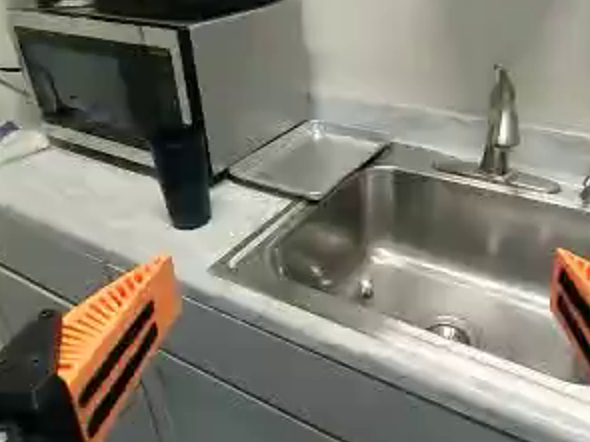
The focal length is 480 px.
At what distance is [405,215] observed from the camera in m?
1.035

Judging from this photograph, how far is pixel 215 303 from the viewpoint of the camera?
0.750 metres

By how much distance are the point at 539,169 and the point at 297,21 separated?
625 mm

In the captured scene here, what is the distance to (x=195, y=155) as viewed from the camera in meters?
0.810

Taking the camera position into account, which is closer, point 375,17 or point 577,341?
point 577,341

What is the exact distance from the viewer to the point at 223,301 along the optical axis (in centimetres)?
73.7

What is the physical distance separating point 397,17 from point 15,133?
936 millimetres

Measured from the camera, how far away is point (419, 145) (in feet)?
3.545

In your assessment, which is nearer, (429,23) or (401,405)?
(401,405)

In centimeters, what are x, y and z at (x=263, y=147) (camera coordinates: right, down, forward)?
(-7.0, -16.6, 107.3)

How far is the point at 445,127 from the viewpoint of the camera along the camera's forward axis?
1032mm

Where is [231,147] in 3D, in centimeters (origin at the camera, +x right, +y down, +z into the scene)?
(-12.7, -15.2, 98.4)

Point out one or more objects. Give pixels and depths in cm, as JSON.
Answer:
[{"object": "shallow metal tray", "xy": [307, 159], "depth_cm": 107.5}, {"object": "steel sink", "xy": [453, 241], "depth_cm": 99.3}, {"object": "tall black cup", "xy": [185, 177], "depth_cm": 82.1}, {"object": "microwave", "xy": [113, 81], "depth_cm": 95.1}]

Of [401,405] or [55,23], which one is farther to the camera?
[55,23]

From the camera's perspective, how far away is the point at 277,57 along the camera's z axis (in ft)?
3.353

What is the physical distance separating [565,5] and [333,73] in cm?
54.8

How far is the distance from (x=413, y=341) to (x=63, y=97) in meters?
0.901

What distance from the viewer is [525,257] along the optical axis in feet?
2.983
